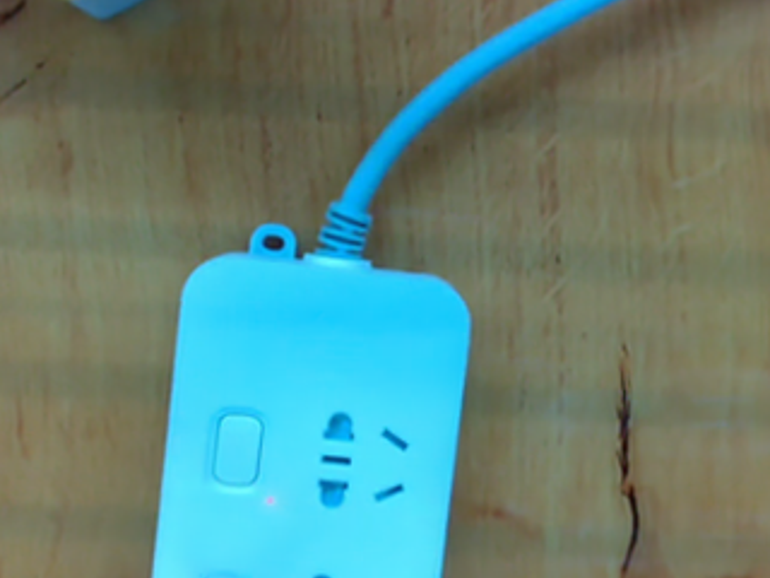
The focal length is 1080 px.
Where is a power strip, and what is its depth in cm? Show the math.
Location: (321, 355)
Opposite edges: (169, 417), (456, 448)
Size in pixels = √((456 − 169)² + (448 − 417)²) = 289 px
Actual size ≈ 7.3 cm
Distance = focal length × actual size / size in pixels = 1080 × 7.3 / 289 = 27.3 cm
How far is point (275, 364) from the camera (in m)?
0.274
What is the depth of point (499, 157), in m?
0.300
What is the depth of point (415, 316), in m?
0.274
